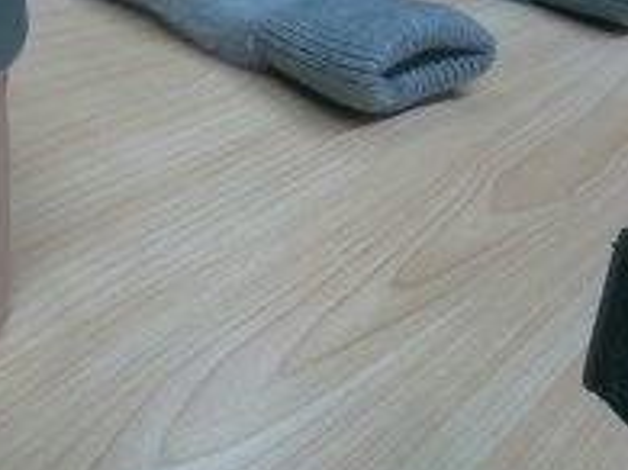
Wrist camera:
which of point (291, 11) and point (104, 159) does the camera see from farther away Point (291, 11).
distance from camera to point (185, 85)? 28.8 centimeters.
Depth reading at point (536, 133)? 30.1 centimeters.
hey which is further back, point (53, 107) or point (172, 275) Point (53, 107).
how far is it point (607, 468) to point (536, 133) 15.9 centimeters.
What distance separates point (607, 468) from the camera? 17.4 centimeters.
